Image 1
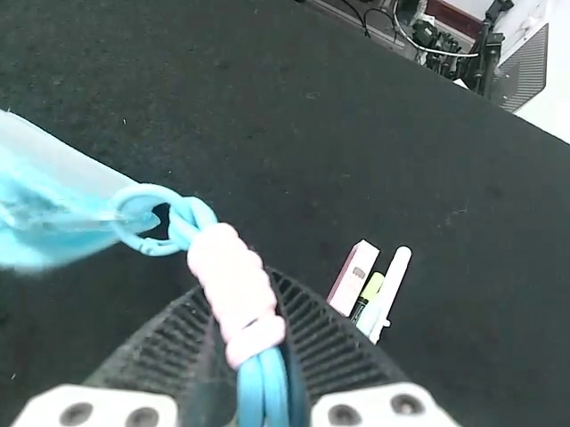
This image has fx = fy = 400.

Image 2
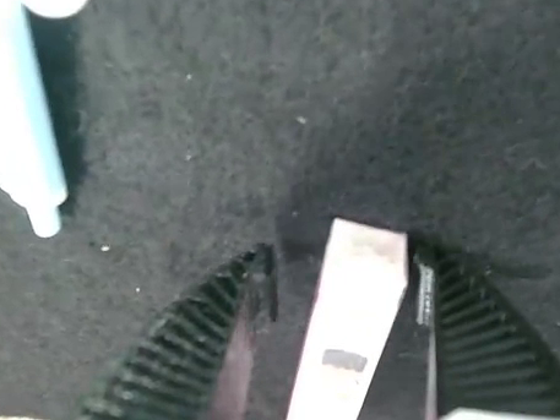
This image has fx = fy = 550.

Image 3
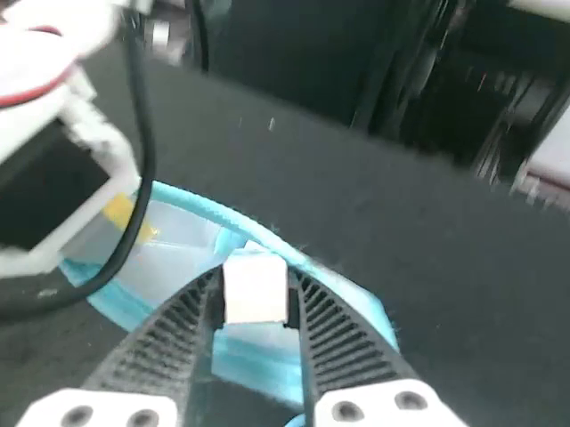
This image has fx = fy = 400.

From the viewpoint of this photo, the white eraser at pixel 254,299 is 12.0cm away.
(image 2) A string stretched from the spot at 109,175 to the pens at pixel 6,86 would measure 2.8cm.
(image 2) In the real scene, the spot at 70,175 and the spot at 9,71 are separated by 3.0cm, point to point.
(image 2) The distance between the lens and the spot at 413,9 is 8.7cm.
